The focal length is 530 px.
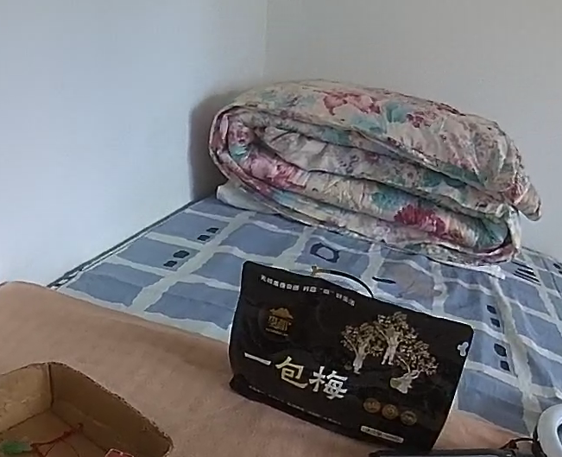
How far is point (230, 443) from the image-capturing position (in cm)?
48.2

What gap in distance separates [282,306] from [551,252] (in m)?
1.353

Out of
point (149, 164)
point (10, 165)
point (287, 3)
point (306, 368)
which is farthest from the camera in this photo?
point (287, 3)

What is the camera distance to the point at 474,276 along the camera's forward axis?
113.7cm

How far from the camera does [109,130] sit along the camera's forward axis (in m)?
0.876

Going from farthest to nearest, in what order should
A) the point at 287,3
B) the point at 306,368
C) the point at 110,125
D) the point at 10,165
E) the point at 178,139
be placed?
the point at 287,3 > the point at 178,139 > the point at 110,125 > the point at 10,165 > the point at 306,368

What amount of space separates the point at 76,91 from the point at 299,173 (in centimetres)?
55.6

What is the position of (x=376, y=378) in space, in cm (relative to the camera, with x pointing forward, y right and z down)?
(50.6, 9.8, 14.1)

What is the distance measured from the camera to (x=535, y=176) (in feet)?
5.004

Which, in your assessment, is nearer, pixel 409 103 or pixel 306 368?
pixel 306 368

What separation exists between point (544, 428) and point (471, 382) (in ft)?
0.481

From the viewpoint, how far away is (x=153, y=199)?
1.093 m

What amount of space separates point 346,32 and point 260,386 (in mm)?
1292

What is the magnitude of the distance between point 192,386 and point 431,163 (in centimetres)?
76.9

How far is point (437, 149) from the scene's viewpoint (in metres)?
1.096

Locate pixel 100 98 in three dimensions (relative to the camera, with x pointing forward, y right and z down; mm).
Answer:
(833, -280, -227)

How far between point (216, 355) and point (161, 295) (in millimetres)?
187

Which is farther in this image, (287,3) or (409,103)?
(287,3)

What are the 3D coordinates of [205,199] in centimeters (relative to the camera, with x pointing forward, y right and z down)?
(129.0, -17.9, -6.9)

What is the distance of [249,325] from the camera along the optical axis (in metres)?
0.538

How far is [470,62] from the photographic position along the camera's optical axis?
1.494 m

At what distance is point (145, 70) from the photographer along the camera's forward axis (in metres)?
0.958

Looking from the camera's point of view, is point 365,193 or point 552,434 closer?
point 552,434
